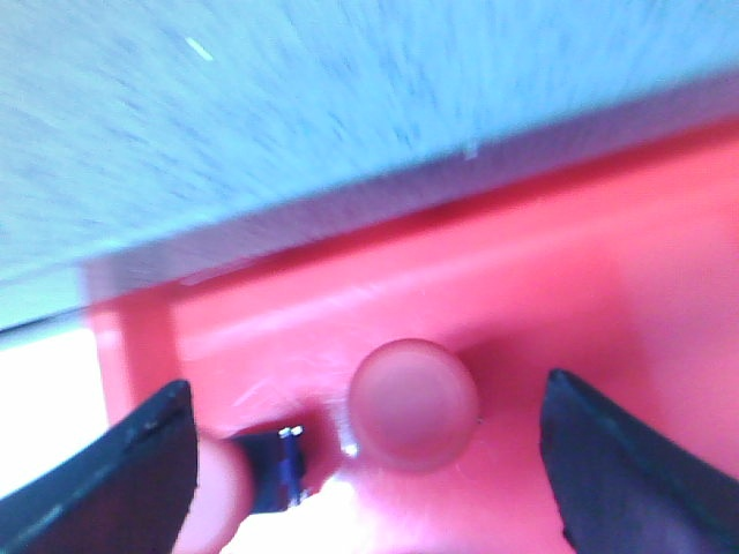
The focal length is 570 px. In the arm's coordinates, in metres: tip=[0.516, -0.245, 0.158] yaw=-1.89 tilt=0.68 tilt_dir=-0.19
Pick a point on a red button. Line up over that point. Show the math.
Red button: at (413, 402)
Where the gripper would land: (398, 427)
Gap right in the picture ≈ 0.005 m
Gap up in the picture ≈ 0.007 m
Picture right, in the arm's axes = (cos(yaw), sin(yaw)) = (cos(-1.89), sin(-1.89)) = (-0.314, -0.949)
Picture up, in the arm's axes = (-sin(yaw), cos(yaw)) = (0.949, -0.314)
Move = gap right × picture right + gap up × picture up = 0.005 × (-0.314, -0.949) + 0.007 × (0.949, -0.314) = (0.005, -0.007) m
New position = tip + move = (0.516, -0.245) + (0.005, -0.007) = (0.521, -0.252) m
Distance to move = √(0.005² + (-0.007)²) = 0.009 m
Already lined up (within 0.02 m)? 0.009 < 0.02, so yes
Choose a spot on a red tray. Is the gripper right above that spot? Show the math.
Red tray: at (579, 277)
Where the gripper would land: (398, 427)
Gap right in the picture ≈ 0.073 m
Gap up in the picture ≈ 0.061 m
Picture right, in the arm's axes = (cos(yaw), sin(yaw)) = (cos(-1.89), sin(-1.89)) = (-0.314, -0.949)
Picture up, in the arm's axes = (-sin(yaw), cos(yaw)) = (0.949, -0.314)
Move = gap right × picture right + gap up × picture up = 0.073 × (-0.314, -0.949) + 0.061 × (0.949, -0.314) = (0.035, -0.088) m
New position = tip + move = (0.516, -0.245) + (0.035, -0.088) = (0.551, -0.333) m
Distance to move = √(0.035² + (-0.088)²) = 0.095 m
Lined up (within 0.02 m)? 0.095 ≥ 0.02, so no
